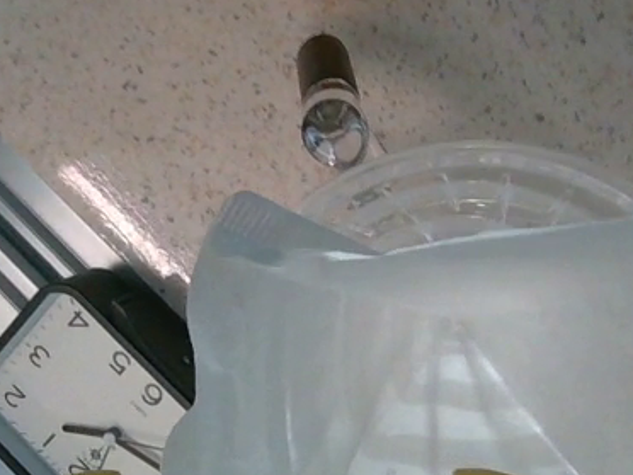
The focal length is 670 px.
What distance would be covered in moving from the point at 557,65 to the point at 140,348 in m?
0.23

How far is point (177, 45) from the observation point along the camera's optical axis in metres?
0.33

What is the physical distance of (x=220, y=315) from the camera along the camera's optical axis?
0.397ft

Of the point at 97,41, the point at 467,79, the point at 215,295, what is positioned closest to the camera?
the point at 215,295

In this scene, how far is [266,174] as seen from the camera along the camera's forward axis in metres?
0.33

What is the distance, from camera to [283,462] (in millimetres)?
136

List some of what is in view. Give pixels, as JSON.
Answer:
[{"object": "glass dripper", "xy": [479, 172]}, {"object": "paper filter", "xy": [496, 353]}]

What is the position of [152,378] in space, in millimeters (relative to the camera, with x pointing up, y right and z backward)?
(-67, -78, -311)

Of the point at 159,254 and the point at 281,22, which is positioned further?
the point at 159,254

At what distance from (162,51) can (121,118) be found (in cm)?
3.9

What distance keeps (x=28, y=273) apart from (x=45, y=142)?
0.07 metres

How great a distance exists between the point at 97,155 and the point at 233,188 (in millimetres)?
74

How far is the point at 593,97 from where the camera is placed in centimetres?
30.0

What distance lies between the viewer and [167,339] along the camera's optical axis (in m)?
0.31

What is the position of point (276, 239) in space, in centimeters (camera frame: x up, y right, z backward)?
(0.0, -0.7, -12.2)

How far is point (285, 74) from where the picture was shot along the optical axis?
0.32m

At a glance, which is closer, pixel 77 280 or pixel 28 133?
pixel 77 280

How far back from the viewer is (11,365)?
323 millimetres
